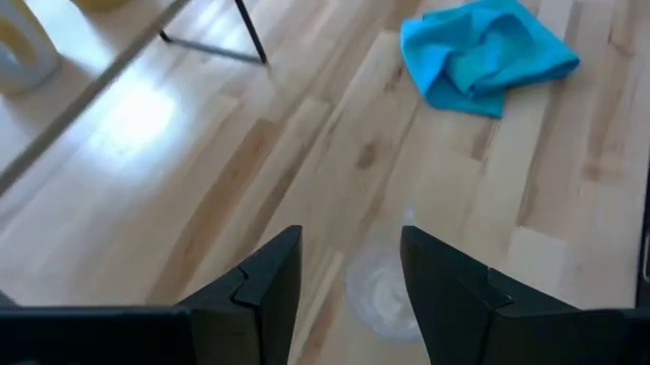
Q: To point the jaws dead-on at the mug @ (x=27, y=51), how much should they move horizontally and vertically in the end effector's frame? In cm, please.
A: 26 centimetres to the left / 7 centimetres up
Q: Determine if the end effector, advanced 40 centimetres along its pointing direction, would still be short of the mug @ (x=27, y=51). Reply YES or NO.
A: NO
